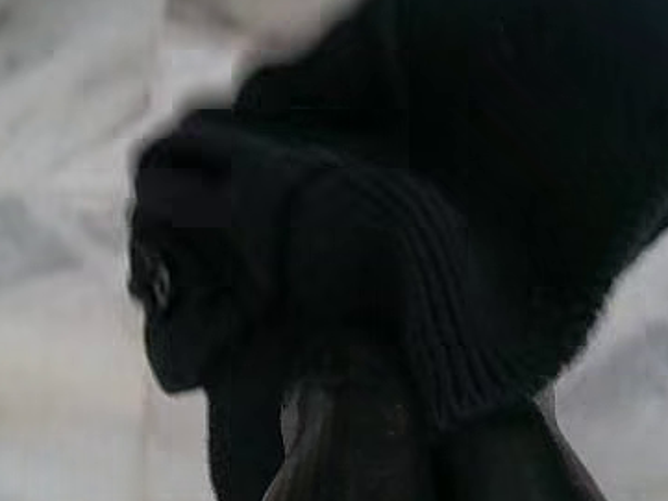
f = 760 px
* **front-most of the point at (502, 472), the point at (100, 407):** point at (502, 472)
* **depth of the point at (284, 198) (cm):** 10.0
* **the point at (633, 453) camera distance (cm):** 74.3
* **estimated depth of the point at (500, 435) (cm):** 6.2
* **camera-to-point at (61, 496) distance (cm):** 70.7
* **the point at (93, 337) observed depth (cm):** 78.1
